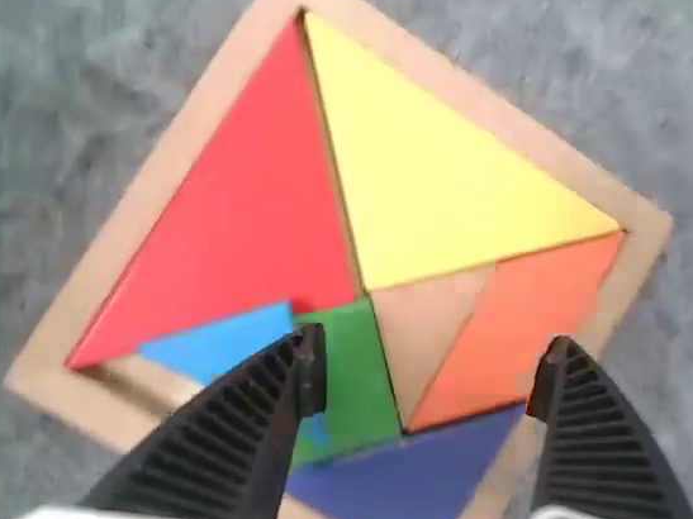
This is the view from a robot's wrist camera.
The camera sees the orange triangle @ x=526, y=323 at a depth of 14.5cm.
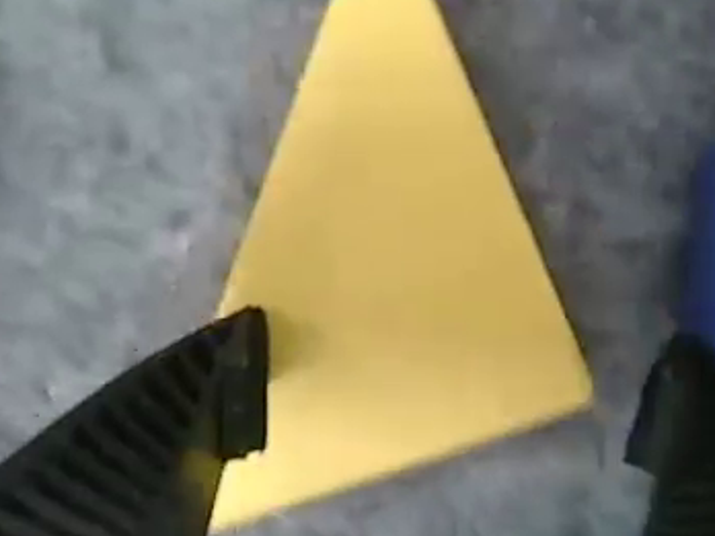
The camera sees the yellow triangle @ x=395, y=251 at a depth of 11.9cm.
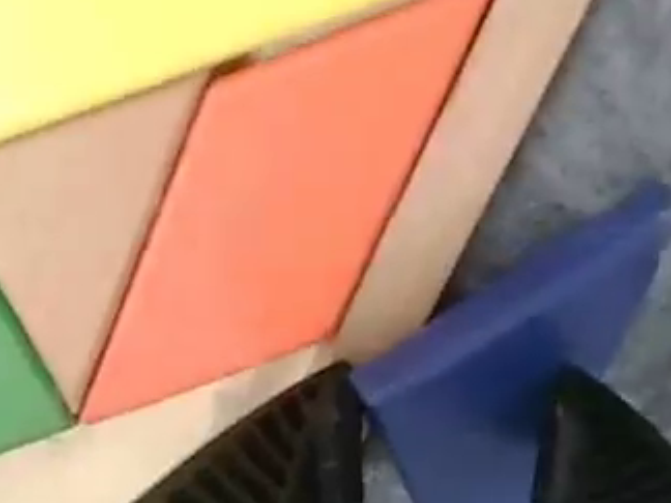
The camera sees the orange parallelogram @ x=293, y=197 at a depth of 11.4cm.
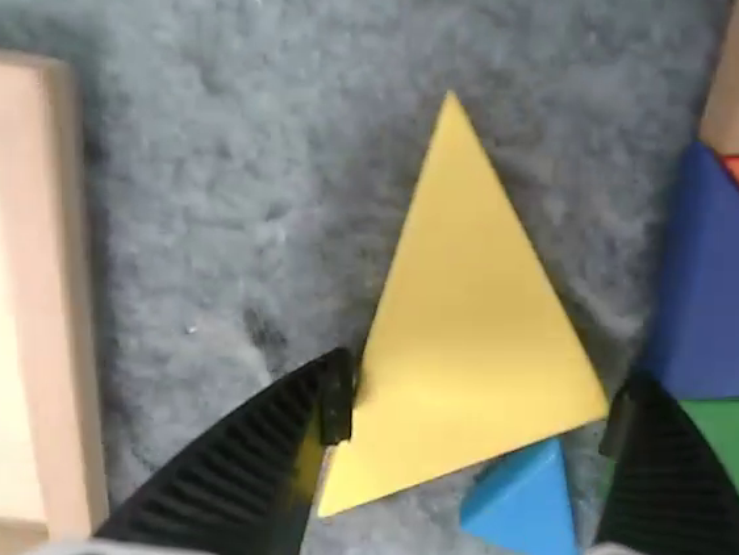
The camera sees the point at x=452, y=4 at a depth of 9.1cm.
